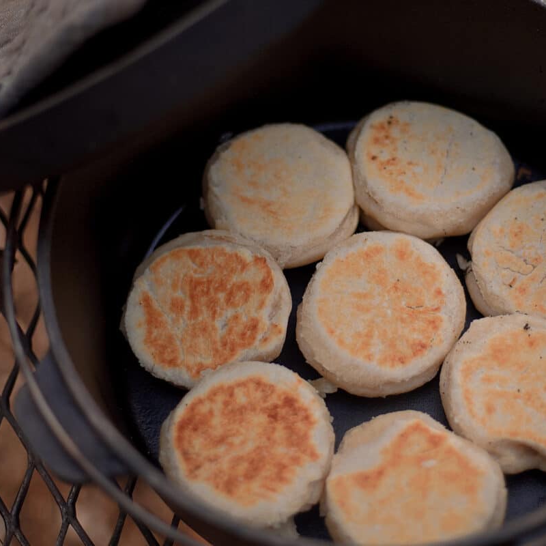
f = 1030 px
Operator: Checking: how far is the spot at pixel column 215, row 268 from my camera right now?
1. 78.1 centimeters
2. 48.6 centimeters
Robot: 2
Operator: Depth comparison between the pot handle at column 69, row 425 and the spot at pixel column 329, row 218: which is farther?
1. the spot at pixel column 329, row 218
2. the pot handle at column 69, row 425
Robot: 1
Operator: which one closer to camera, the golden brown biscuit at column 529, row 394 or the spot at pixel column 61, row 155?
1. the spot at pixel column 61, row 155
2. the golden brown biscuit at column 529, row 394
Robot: 1
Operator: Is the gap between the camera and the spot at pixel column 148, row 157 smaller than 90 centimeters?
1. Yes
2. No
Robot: 1
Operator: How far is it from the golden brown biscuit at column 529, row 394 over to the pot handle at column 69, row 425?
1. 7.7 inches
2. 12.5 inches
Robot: 1
